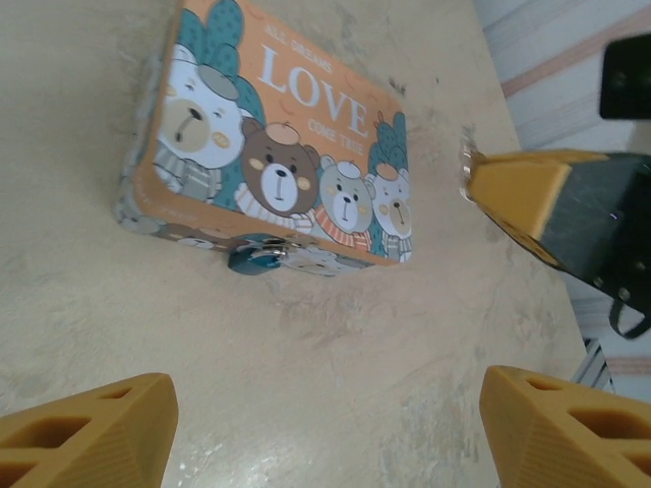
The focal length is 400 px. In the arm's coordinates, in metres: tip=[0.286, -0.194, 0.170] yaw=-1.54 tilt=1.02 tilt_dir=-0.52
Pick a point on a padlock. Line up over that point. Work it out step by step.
Padlock: at (254, 255)
Where the gripper would land: (129, 385)
Error right in the picture ≈ 0.051 m
Error up in the picture ≈ 0.075 m
Picture right, in the arm's axes = (cos(yaw), sin(yaw)) = (cos(-1.54), sin(-1.54)) = (0.031, -1.000)
Picture up, in the arm's axes = (-sin(yaw), cos(yaw)) = (1.000, 0.031)
Move = error right × picture right + error up × picture up = 0.051 × (0.031, -1.000) + 0.075 × (1.000, 0.031) = (0.077, -0.049) m
New position = tip + move = (0.286, -0.194) + (0.077, -0.049) = (0.363, -0.243) m
Distance to move = √(0.077² + (-0.049)²) = 0.091 m
Lined up before the move (within 0.02 m)? 0.091 ≥ 0.02, so no
